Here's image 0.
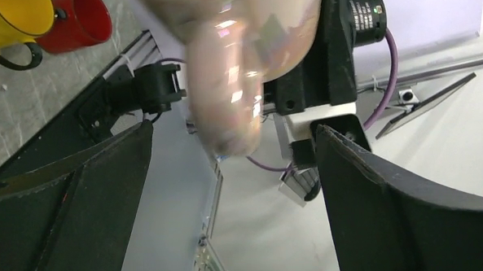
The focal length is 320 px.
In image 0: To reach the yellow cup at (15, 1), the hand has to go left.
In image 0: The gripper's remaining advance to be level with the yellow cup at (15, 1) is 25.8 centimeters.
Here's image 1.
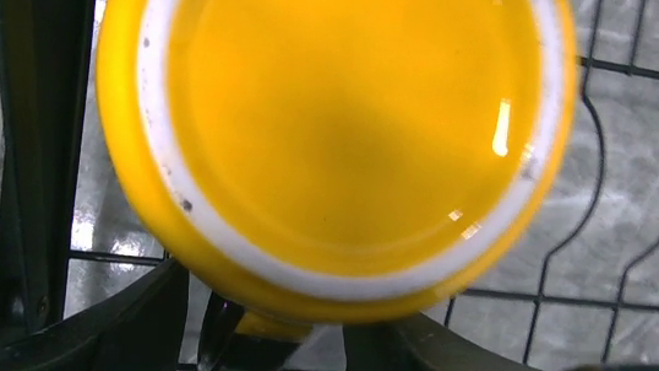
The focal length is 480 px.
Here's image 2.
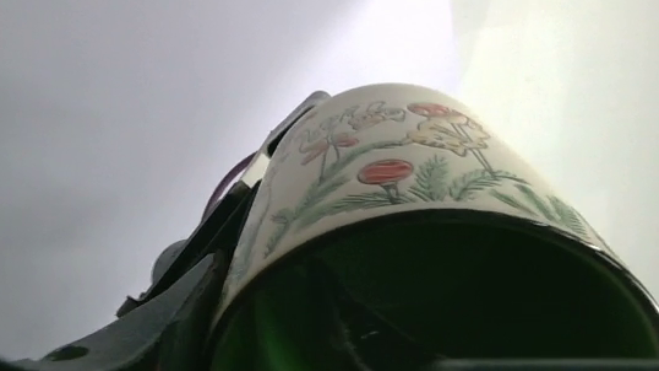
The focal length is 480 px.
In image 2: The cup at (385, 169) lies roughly 5.8 centimeters from the fingertips.
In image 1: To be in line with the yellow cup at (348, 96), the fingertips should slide 1.6 centimeters right.
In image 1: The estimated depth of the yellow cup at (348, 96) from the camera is 7.4 centimeters.
